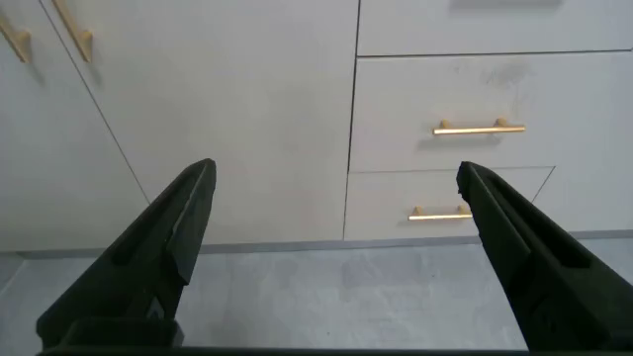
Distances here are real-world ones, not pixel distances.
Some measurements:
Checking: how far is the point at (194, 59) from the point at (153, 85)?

about 0.097m

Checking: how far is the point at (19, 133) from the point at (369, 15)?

about 0.653m

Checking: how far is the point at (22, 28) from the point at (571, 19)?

about 0.795m

